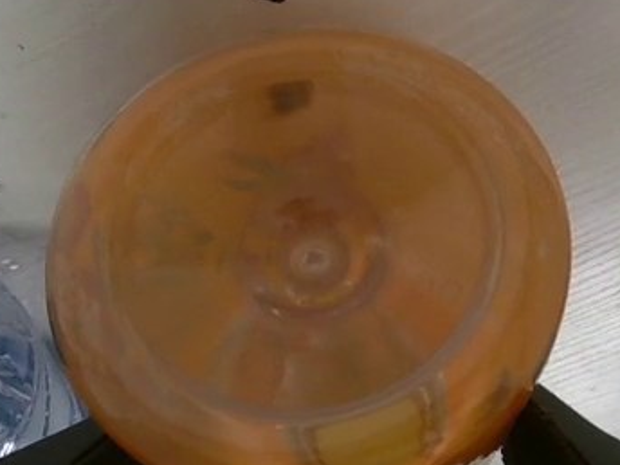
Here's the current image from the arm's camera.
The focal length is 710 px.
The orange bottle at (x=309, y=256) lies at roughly 101 millimetres from the camera.
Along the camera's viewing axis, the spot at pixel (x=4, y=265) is 157 millimetres out.
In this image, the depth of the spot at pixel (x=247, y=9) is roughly 112 millimetres.
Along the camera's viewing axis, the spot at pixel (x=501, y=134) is 100 millimetres out.
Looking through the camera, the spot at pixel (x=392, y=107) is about 101 millimetres away.
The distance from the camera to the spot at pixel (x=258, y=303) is 101 millimetres.
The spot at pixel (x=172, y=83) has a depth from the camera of 104 millimetres.
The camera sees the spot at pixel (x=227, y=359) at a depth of 98 millimetres.
